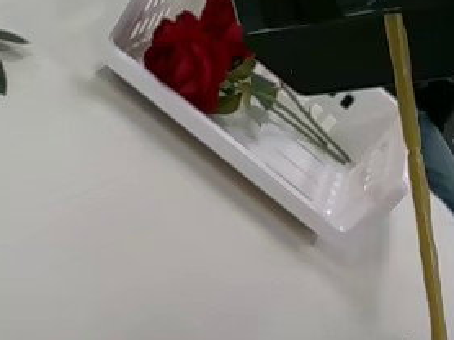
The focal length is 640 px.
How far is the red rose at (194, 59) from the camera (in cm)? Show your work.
Physical span ≈ 7.0 cm
Opposite edges: (168, 86), (214, 40)
Apparent span = √((214 - 168)² + (86 - 40)²) = 65 px
Depth = focal length × physical span / apparent span = 640 × 7.0 / 65 = 68.9 cm
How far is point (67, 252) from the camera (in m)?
0.488
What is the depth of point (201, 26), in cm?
70.0
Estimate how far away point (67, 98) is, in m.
0.625
